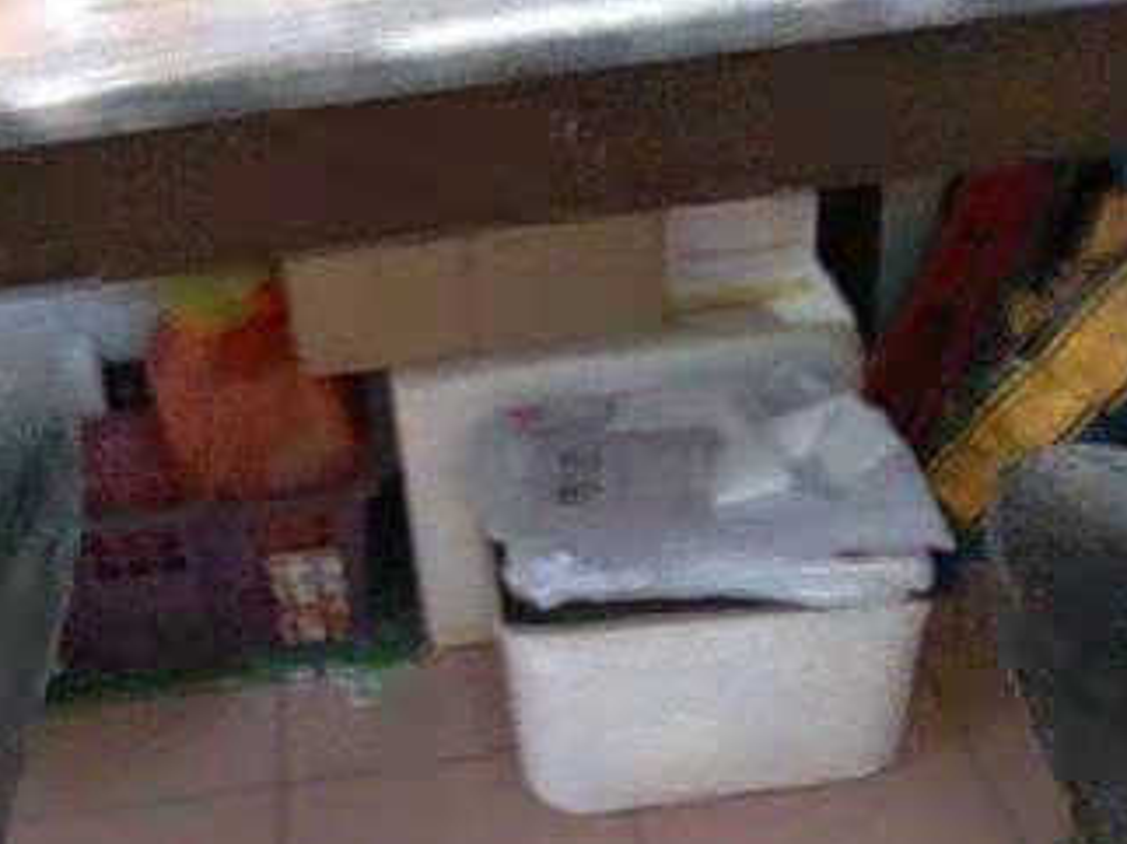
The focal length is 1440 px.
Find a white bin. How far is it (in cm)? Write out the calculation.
Location: (673, 705)
Opposite edges: (517, 718), (908, 696)
Size in the image = √((908 − 517)² + (718 − 696)²) = 392 px
Real size ≈ 29.1 cm
Distance from the camera = focal length × real size ÷ size in the image = 1440 × 29.1 ÷ 392 = 106.9 cm
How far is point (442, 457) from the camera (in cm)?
116.7
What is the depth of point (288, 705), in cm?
124.0
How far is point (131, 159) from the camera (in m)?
0.57
